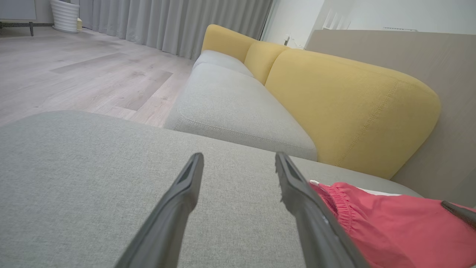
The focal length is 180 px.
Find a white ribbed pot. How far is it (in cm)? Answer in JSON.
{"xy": [65, 9], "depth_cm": 219.0}
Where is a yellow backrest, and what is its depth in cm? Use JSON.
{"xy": [364, 109], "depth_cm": 59.2}
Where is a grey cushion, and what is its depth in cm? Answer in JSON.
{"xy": [91, 165], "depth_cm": 24.3}
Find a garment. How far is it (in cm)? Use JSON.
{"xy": [407, 233], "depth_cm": 26.3}
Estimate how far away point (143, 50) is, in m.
2.80
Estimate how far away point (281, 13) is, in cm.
248.2
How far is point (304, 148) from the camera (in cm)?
65.9
